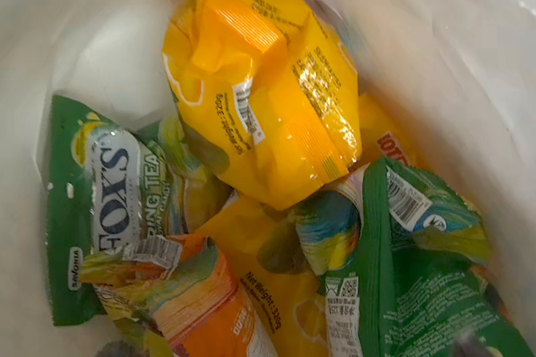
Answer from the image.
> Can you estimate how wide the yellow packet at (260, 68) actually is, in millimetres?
I'd say 124 millimetres.
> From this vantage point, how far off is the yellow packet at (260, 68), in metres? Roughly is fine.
I'd estimate 0.25 metres.
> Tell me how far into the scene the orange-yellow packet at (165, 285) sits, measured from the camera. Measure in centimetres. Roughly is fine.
It's about 24 centimetres away.
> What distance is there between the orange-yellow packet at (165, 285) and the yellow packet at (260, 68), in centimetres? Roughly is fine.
About 12 centimetres, straight-line.
